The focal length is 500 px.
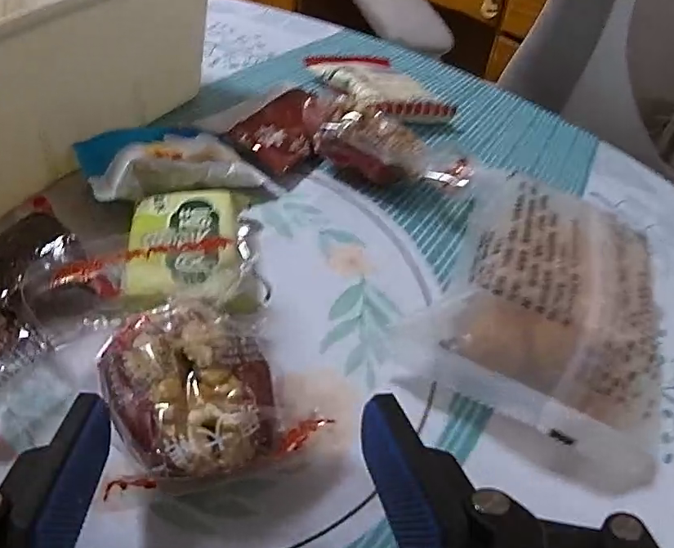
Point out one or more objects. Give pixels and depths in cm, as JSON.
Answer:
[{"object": "nut cake", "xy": [188, 396], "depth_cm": 11.9}]

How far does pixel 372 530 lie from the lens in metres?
0.13

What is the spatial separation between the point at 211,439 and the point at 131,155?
4.90 inches

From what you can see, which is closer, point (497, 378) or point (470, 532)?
point (470, 532)

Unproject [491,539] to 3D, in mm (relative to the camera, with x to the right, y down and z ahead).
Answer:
(28, 44, 73)

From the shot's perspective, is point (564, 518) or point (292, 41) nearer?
point (564, 518)

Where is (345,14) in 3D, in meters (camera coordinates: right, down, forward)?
(0.051, -0.738, 1.300)

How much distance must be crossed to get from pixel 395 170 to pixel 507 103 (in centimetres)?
18.4

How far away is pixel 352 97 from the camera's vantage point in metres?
0.29

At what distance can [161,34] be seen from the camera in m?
0.22

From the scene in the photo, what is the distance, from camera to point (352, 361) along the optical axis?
0.565 feet

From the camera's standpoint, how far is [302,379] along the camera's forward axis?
16.4 cm

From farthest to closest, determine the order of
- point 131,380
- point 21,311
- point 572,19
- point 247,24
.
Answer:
point 247,24 → point 572,19 → point 21,311 → point 131,380

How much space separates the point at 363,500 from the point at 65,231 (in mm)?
138

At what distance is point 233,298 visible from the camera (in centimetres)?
16.0

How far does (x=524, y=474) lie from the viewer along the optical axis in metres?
0.15

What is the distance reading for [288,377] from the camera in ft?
0.54

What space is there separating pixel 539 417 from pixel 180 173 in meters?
0.16
